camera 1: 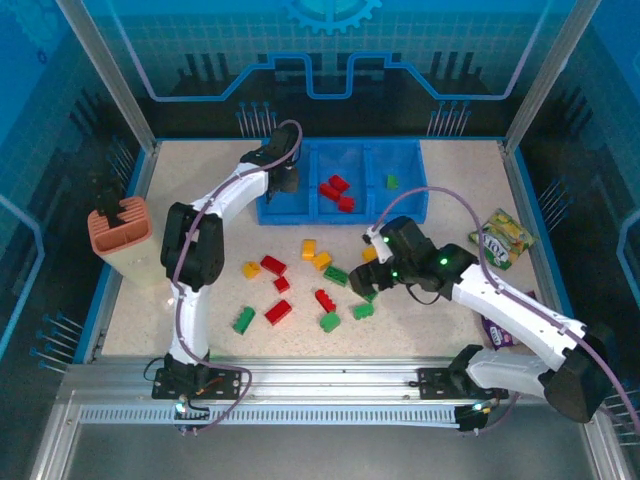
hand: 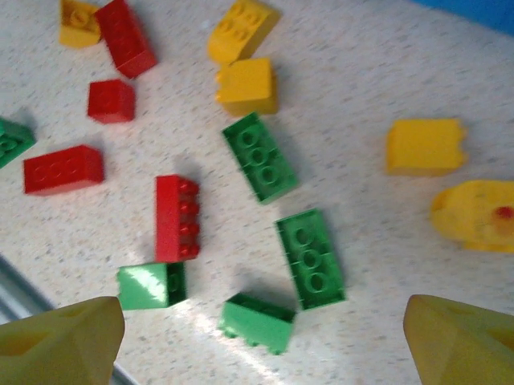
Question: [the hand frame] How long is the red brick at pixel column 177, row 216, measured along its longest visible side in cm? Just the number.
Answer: 6.3

